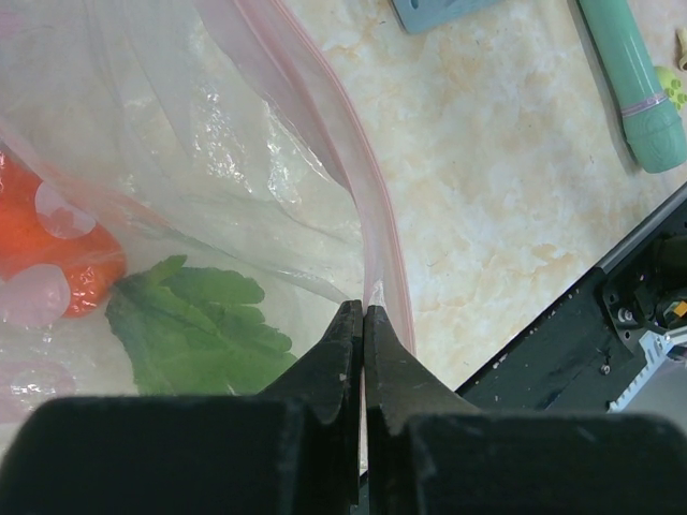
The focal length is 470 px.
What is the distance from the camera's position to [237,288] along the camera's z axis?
29.3 centimetres

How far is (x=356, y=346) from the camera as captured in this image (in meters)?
0.11

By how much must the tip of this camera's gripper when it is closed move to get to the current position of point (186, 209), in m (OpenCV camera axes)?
(-0.099, -0.048, 0.129)

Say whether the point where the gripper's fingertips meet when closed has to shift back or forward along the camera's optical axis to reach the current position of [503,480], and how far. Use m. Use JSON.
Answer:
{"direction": "back", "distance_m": 0.118}

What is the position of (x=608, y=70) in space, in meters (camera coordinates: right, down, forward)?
(0.245, -0.174, 0.417)

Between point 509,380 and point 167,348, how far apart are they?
0.26m

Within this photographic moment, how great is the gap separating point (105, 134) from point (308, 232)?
12.9cm

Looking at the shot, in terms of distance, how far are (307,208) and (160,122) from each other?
0.329 feet

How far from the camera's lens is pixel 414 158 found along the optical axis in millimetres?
334

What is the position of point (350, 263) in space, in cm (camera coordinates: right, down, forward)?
(0.5, 0.4, 31.8)

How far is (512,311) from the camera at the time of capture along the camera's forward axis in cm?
37.2

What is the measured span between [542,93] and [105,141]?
1.110 ft

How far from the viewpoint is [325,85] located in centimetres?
31.1

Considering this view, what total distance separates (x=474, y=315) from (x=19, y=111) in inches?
12.42

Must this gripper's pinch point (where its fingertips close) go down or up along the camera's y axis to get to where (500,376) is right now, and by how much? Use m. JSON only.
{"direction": "down", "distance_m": 0.075}

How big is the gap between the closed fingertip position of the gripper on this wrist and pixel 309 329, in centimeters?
16.6

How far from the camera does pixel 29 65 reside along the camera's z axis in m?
0.24

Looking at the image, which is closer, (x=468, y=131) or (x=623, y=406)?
(x=468, y=131)

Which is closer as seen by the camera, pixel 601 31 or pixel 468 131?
pixel 468 131

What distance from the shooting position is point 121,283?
0.874 ft

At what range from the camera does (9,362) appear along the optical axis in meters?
0.24

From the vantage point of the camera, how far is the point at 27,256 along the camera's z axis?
0.805 feet

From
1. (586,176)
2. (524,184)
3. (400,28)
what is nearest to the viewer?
(400,28)

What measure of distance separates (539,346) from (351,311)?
0.30 m

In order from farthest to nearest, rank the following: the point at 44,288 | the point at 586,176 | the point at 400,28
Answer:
the point at 586,176
the point at 400,28
the point at 44,288

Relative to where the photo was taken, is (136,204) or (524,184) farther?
(524,184)

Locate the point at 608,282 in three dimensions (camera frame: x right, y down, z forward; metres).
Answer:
(0.241, 0.023, 0.410)
